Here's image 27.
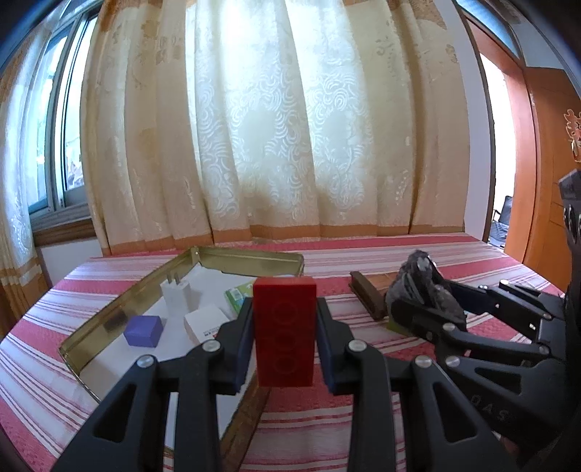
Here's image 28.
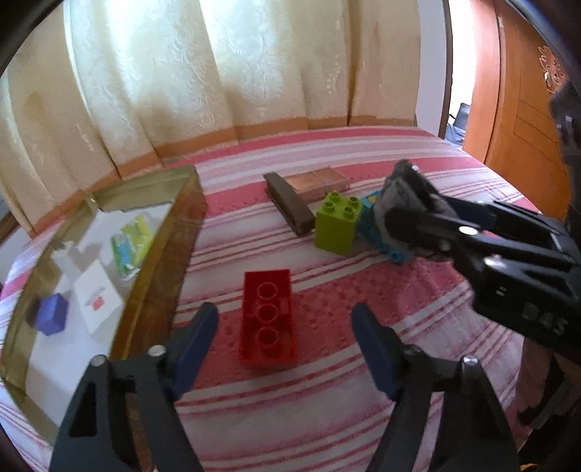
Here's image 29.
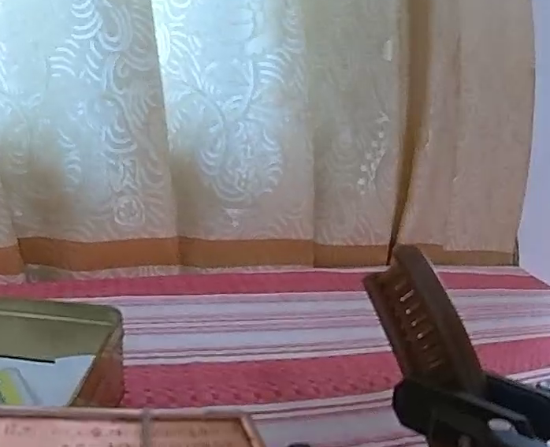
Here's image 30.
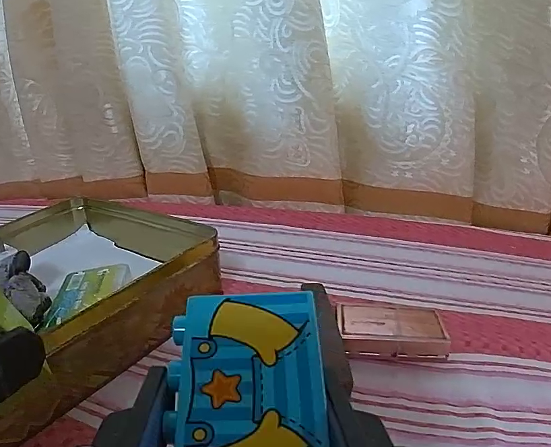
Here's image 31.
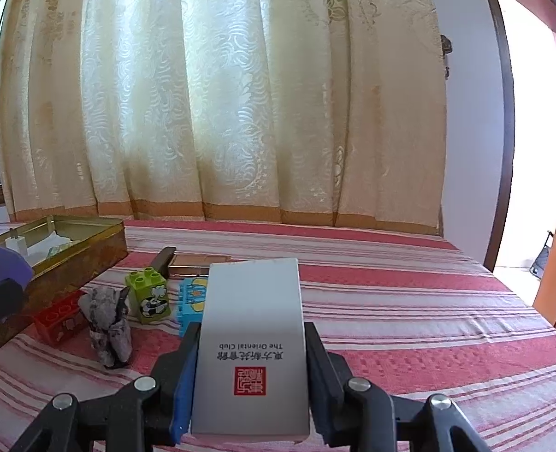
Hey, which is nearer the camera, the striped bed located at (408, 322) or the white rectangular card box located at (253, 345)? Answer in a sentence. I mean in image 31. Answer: That would be the white rectangular card box.
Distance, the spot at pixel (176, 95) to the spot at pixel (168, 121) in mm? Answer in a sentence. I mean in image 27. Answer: I get 60 mm.
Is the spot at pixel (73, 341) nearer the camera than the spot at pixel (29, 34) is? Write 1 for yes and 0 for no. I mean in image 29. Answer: 1
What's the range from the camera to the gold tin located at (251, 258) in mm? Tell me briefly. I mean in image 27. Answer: About 345 mm from the camera.
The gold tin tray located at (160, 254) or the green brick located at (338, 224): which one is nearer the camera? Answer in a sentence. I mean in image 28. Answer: That's the gold tin tray.
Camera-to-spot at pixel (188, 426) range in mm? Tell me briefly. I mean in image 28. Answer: Depth: 93 mm.
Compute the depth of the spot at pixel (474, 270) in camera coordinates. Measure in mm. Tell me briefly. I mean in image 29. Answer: 625 mm from the camera.
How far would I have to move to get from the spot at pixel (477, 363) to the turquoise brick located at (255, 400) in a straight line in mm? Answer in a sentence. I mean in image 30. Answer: I get 197 mm.
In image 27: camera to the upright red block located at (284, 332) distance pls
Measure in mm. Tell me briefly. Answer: 106 mm.
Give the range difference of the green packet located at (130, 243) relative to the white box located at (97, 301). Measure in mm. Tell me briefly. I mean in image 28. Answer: By about 41 mm.
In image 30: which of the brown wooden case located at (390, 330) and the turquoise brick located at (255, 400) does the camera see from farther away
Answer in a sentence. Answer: The brown wooden case sits farther back.
